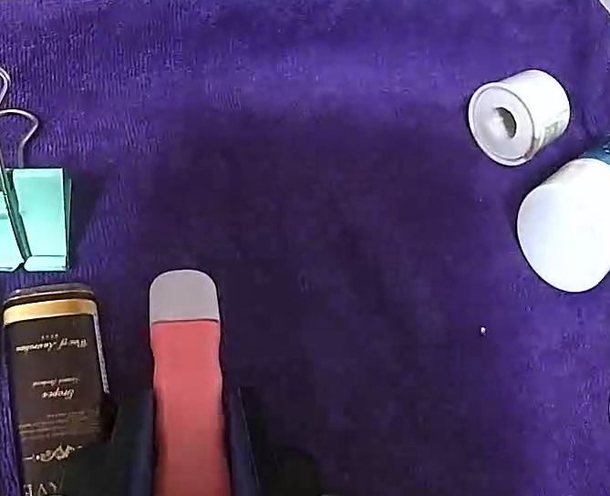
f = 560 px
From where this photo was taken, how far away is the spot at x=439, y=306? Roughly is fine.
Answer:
159 mm
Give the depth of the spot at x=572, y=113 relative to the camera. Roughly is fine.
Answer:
226 mm
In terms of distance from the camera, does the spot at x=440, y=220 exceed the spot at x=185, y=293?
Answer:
yes
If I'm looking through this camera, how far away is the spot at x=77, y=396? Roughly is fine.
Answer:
110 mm
